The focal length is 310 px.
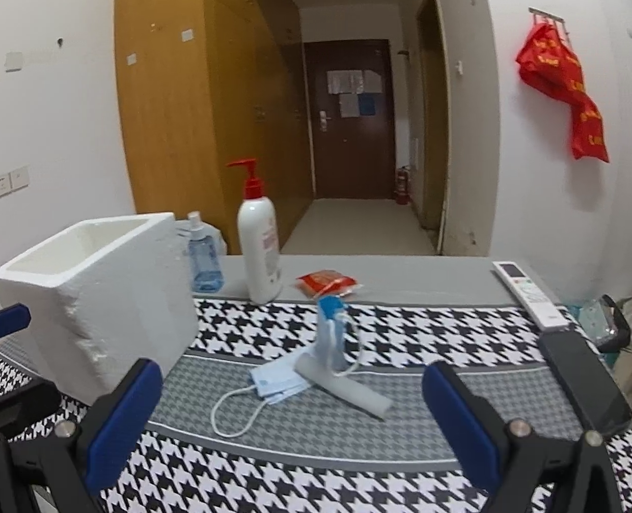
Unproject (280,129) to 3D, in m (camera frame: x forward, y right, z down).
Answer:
(2.426, -0.280, -1.055)

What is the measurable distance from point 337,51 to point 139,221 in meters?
3.81

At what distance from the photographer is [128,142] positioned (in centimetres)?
140.8

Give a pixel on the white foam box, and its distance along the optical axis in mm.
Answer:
[98, 296], 208 mm

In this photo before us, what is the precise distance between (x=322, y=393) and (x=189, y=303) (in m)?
0.19

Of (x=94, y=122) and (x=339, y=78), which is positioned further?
(x=339, y=78)

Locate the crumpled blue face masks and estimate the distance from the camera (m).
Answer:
[278,381], 0.287 m

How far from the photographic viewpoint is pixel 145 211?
1.58 m

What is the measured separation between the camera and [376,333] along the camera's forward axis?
0.36 meters

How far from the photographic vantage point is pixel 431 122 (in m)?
2.41

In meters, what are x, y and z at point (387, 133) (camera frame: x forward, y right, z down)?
(3.529, 0.889, -1.502)

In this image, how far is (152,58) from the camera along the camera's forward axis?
3.914 feet

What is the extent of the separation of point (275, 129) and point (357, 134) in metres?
1.62

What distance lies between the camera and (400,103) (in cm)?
334.8

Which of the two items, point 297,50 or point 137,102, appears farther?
point 297,50

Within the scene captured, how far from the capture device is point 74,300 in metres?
0.18

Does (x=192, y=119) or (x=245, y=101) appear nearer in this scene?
(x=192, y=119)

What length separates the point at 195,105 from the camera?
1.29m

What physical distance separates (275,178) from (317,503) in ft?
7.63
